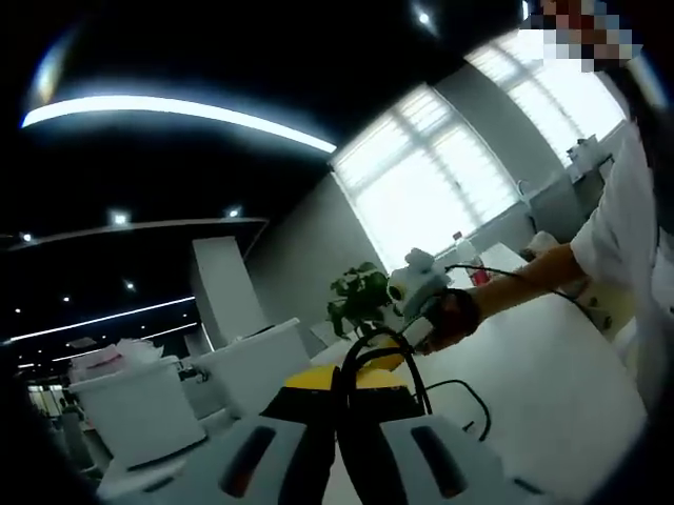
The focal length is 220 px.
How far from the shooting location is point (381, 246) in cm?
271.6

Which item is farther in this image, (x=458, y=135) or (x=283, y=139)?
(x=283, y=139)

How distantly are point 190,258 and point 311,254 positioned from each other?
1927 millimetres

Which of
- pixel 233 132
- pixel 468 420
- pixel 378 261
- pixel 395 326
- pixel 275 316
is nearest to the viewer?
pixel 468 420

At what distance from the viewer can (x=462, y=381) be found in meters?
0.284

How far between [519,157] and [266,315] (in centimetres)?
484.8

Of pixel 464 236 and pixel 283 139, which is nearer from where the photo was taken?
pixel 464 236

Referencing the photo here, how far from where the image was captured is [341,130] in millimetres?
2689

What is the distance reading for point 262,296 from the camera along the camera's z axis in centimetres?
425.8

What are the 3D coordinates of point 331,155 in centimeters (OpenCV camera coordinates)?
(-20.0, -145.9, 295.4)

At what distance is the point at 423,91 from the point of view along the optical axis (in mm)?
2063

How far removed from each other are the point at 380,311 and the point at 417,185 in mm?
1925

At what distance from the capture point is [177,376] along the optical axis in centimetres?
43.9

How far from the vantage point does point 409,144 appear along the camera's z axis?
232.8cm

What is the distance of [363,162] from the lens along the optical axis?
2.713 m

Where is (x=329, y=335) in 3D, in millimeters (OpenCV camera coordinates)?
(-110, 538, 1456)

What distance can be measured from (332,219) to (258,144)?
1.430m
